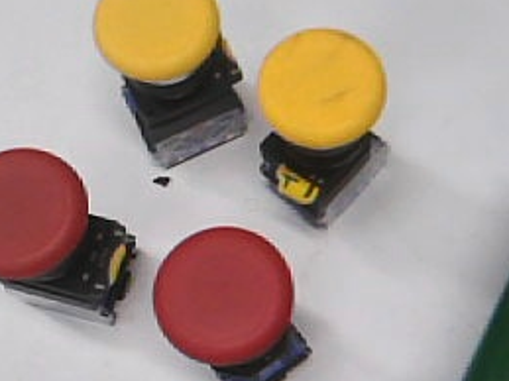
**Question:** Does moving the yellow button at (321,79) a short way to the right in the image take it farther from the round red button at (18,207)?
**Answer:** Yes.

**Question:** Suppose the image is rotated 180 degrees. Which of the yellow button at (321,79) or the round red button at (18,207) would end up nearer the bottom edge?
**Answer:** The yellow button.

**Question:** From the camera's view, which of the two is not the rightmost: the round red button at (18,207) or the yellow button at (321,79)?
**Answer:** The round red button.

